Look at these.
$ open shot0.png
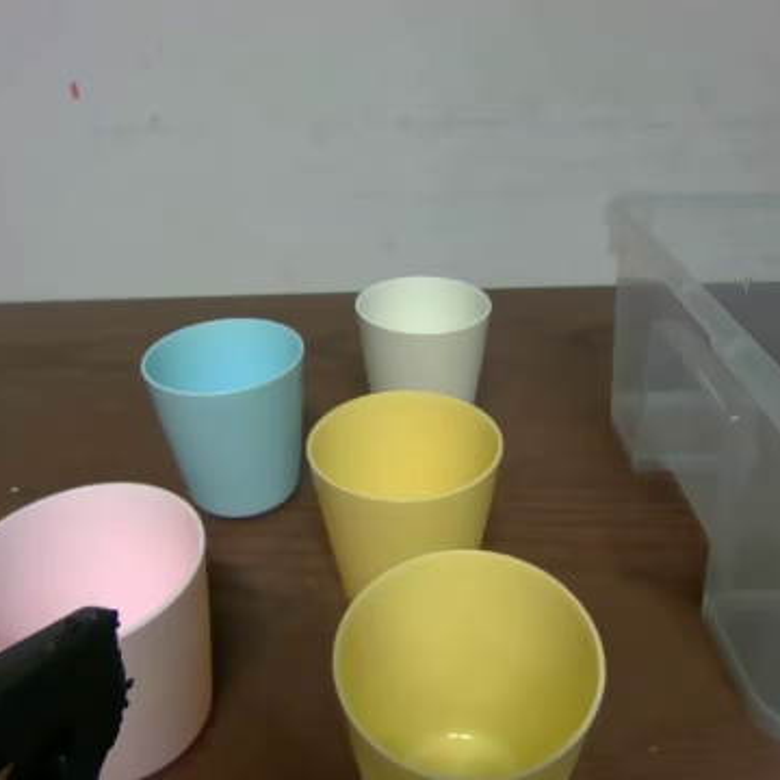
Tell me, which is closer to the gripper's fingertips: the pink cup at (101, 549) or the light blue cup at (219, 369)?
The pink cup.

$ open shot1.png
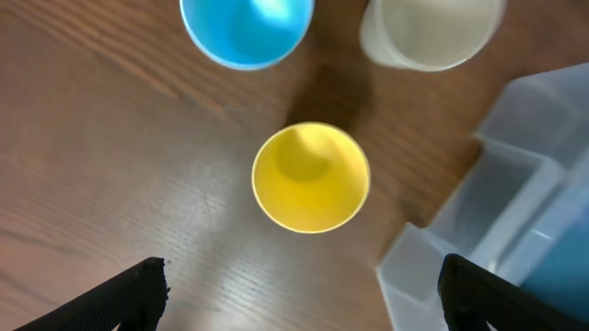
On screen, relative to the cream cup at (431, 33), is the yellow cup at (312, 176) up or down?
Down.

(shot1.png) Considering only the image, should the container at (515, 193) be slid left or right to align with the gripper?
Left.

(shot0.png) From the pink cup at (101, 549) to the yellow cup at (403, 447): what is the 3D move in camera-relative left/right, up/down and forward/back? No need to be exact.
Right by 0.11 meters, then up by 0.03 meters, then forward by 0.06 meters.

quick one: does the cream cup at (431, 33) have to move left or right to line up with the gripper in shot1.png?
Left.

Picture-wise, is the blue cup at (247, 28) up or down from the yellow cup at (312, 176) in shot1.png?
Up.

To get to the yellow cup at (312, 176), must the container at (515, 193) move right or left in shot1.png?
Left.

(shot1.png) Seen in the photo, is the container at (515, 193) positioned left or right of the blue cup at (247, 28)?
Right.

